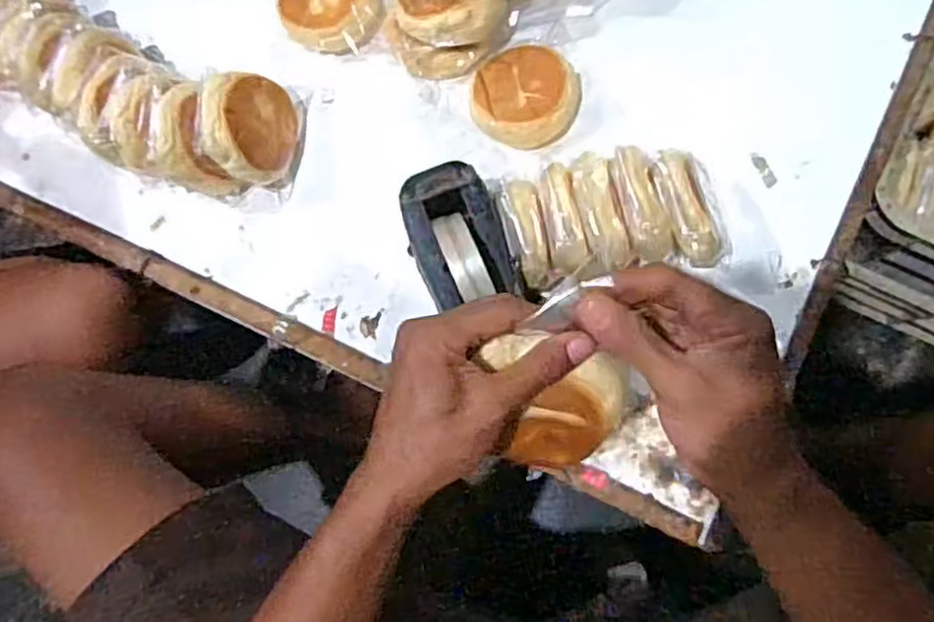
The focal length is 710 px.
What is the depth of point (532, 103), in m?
0.637
